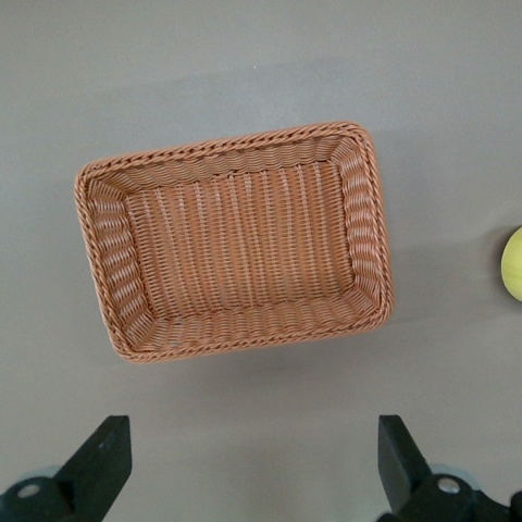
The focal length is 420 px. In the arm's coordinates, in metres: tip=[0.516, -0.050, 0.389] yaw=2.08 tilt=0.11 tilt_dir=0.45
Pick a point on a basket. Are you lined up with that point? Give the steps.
Basket: pixel (116, 327)
Going straight down, the gripper lands at: (275, 256)
Gap right in the image ≈ -0.189 m
Gap up in the image ≈ -0.073 m
Image right, in the arm's axes = (cos(yaw), sin(yaw)) = (cos(2.08), sin(2.08)) = (-0.487, 0.873)
Image up, in the arm's axes = (-sin(yaw), cos(yaw)) = (-0.873, -0.487)
Move = gap right * image right + gap up * image up = -0.189 * (-0.487, 0.873) + (-0.073) * (-0.873, -0.487) = (0.156, -0.129) m
New position = tip + move = (0.516, -0.050) + (0.156, -0.129) = (0.672, -0.179) m
Length of the move = sqrt(0.156^2 + (-0.129)^2) = 0.202 m
Lined up (within 0.02 m)? 0.202 >= 0.02, so no
